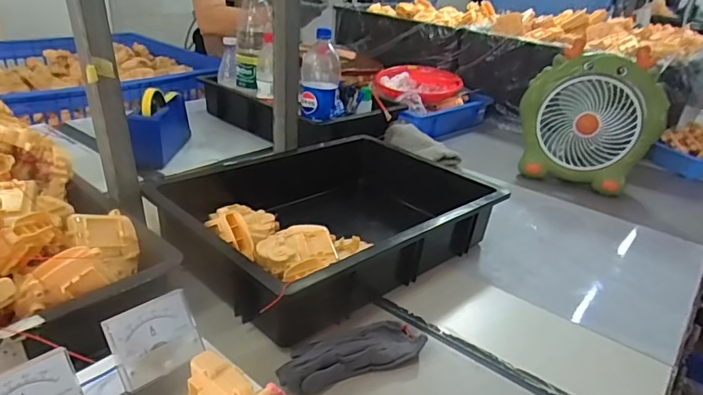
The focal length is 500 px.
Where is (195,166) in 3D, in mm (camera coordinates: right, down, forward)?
(-312, -60, 979)

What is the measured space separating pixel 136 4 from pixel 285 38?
1.825 m

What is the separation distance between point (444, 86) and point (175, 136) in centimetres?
72.5

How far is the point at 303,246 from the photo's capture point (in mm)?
598

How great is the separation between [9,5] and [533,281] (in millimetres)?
1963

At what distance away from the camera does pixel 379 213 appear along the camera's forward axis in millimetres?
841

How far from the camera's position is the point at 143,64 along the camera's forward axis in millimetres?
1458

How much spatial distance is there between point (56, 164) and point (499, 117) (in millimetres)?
1119

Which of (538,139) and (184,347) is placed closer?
(184,347)

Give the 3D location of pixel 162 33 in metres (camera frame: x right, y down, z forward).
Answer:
(-0.900, -0.773, 2.347)

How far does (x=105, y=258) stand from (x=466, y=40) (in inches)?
47.08

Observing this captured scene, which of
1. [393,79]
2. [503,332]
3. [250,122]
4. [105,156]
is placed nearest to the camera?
[105,156]

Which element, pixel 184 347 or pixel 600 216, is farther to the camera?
pixel 600 216

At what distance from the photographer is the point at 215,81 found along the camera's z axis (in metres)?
1.238

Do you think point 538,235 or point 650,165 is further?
point 650,165

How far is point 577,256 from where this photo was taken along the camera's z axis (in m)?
0.834

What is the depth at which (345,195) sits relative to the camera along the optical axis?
921 millimetres

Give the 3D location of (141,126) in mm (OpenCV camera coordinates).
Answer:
(-370, -124, 863)

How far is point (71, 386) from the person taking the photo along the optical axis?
12.78 inches

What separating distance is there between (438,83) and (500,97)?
177mm

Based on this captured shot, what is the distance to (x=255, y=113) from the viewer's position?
1.117 m

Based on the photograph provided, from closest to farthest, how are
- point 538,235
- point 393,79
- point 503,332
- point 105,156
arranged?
point 105,156
point 503,332
point 538,235
point 393,79

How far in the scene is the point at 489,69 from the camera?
1.393 metres
